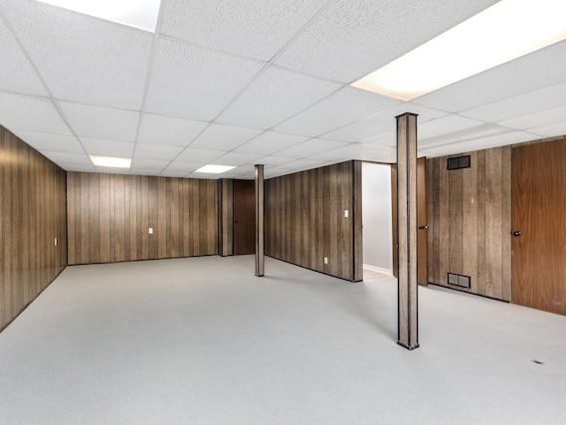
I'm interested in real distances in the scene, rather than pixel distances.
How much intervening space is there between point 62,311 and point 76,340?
3.64 ft

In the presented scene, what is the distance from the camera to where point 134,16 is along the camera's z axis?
1295mm

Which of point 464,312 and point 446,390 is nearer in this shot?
point 446,390

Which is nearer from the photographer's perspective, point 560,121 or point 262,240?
point 560,121

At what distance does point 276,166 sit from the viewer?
581 centimetres

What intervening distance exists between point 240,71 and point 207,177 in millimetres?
6059

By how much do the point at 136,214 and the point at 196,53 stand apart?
639 cm

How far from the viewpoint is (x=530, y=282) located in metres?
3.95

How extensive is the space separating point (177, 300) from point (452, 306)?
12.5ft

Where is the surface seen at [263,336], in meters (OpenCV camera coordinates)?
(-0.21, 1.28, 2.89)

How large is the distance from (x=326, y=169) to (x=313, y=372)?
13.6ft

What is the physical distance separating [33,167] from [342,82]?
4.44m

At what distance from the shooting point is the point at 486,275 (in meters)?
4.38

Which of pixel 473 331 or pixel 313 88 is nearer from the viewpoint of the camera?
pixel 313 88

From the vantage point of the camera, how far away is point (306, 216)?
6.38 meters

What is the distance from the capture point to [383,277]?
18.5ft

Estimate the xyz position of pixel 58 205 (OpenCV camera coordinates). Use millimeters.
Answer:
(-4544, -139, 5491)

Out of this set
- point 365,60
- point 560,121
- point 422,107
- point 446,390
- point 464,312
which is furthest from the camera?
point 464,312

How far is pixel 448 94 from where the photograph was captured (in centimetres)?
226

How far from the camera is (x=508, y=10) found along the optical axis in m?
1.40

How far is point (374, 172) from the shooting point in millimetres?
6509

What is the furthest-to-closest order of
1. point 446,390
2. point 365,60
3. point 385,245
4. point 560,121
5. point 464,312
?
point 385,245 > point 464,312 > point 560,121 > point 446,390 > point 365,60

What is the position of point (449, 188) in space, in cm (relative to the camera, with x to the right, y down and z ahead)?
(274, -39, 481)
